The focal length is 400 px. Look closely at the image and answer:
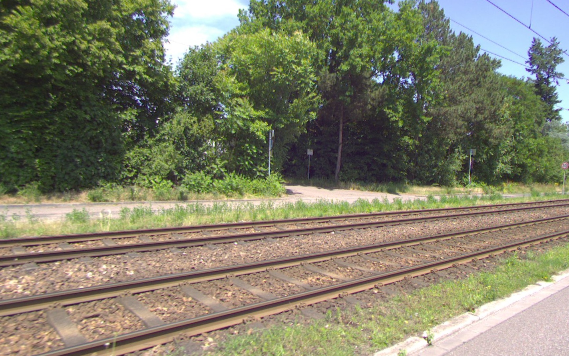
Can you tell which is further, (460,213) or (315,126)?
(315,126)

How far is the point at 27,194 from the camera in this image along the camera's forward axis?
1419 cm

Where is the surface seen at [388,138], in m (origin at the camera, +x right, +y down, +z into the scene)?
(8.14, -2.99, 30.98)

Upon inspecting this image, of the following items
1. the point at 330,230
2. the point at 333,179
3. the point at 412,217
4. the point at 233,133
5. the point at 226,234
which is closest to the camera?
the point at 226,234

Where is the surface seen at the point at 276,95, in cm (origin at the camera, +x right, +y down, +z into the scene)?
(-43, -429, 2149)

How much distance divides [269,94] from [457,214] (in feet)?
38.7

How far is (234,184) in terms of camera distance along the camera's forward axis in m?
19.3

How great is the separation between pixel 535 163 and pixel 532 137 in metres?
5.20

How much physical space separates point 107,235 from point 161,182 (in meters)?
10.0

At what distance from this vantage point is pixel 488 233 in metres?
10.6

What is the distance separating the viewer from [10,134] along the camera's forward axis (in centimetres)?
1406

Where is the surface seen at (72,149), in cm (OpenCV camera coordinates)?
(-812, -104, 1531)

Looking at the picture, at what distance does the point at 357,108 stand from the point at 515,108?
2087cm

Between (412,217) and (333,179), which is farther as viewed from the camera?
(333,179)

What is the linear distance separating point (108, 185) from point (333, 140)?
20242mm

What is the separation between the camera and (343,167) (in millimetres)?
32585

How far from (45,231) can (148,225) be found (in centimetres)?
207

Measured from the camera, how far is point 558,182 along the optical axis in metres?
51.7

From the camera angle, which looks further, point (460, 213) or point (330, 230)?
point (460, 213)

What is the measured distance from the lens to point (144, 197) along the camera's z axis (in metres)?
16.2

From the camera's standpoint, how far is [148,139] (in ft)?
62.8

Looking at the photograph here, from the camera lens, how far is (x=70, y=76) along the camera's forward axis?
15.2 m

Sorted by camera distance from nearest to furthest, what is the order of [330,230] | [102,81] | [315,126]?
[330,230], [102,81], [315,126]
